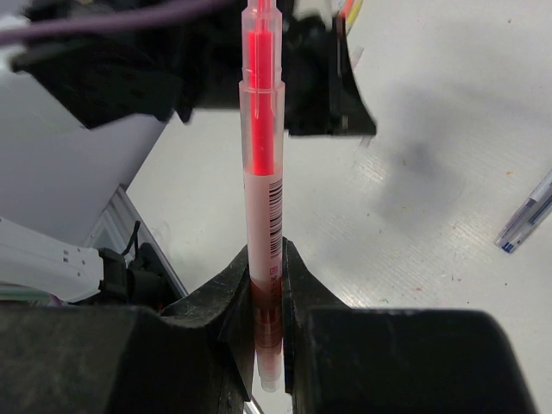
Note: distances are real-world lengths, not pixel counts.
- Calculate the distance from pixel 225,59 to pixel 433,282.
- 0.298 meters.
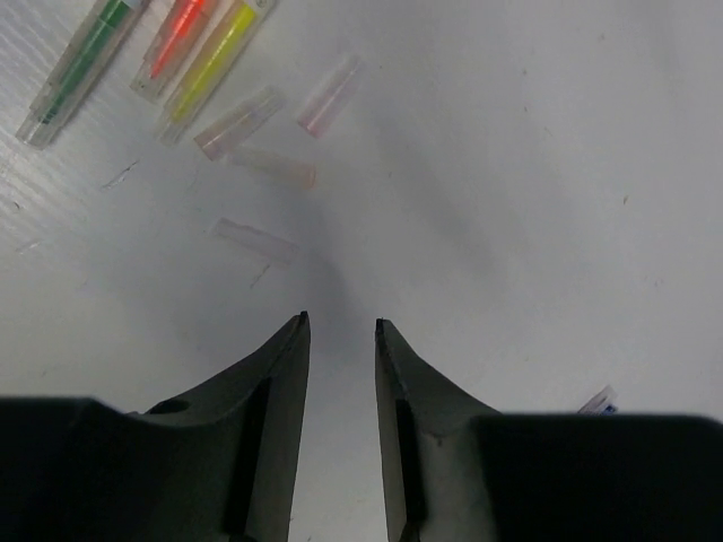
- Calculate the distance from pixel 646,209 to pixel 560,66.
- 0.115 meters.
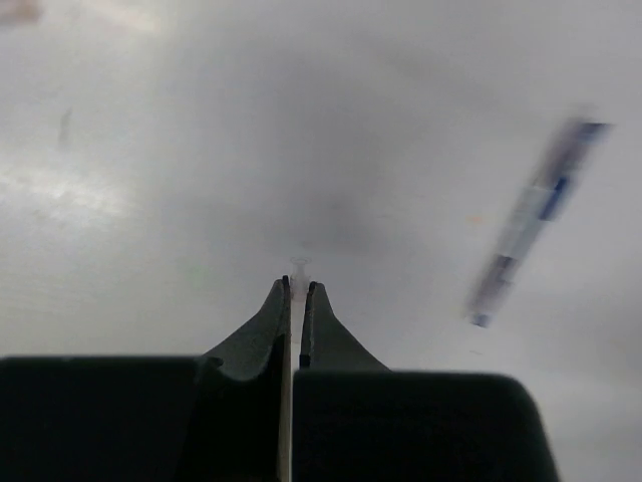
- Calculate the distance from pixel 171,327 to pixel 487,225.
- 0.188 meters.
